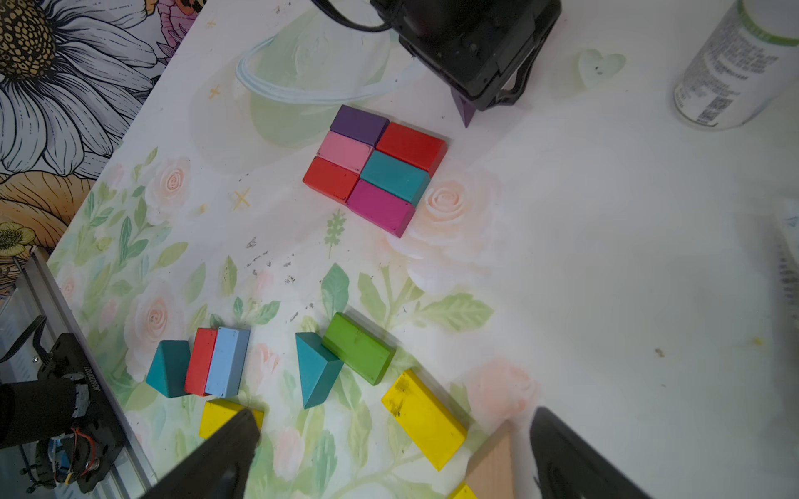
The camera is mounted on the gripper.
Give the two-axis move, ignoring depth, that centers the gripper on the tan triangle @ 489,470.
5.9 centimetres to the right; 9.7 centimetres down
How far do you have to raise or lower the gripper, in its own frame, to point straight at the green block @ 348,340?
7.4 centimetres down
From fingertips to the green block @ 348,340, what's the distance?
14.6 centimetres
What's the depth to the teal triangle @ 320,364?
22.2 centimetres
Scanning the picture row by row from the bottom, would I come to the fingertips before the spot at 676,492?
no
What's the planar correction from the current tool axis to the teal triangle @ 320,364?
5.8 centimetres to the left; 8.0 centimetres down
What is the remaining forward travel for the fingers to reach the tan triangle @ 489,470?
3.8 centimetres
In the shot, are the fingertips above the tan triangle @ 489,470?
yes
